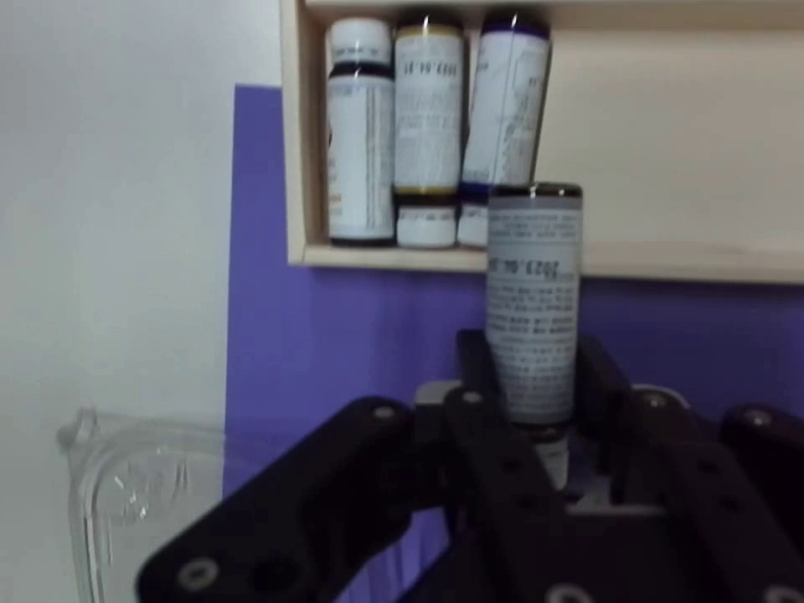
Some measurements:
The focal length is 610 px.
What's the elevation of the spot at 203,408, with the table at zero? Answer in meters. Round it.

0.00

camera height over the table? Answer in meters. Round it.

0.24

